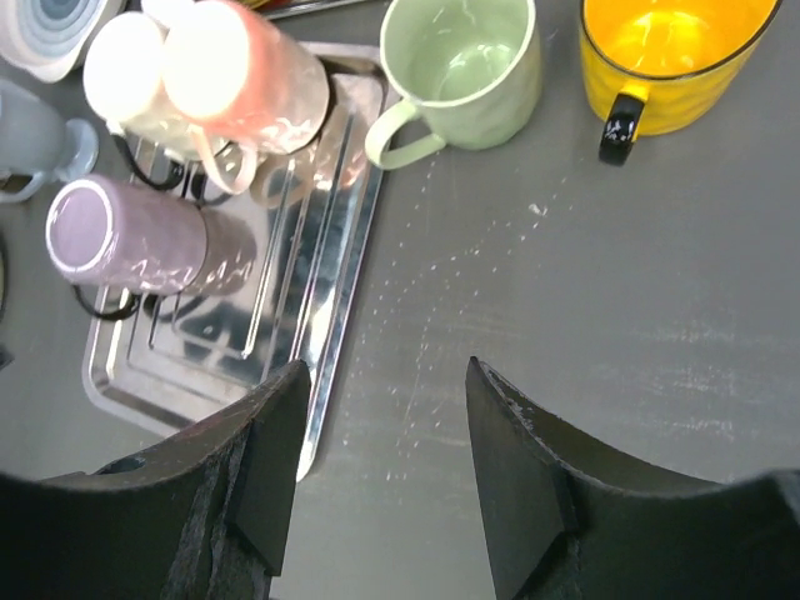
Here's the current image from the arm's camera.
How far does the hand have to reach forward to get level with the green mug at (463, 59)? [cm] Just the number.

27.1

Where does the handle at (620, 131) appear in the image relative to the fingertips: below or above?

above

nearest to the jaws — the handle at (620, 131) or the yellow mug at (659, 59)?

handle

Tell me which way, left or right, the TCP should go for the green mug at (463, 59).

right

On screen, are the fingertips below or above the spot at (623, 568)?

above

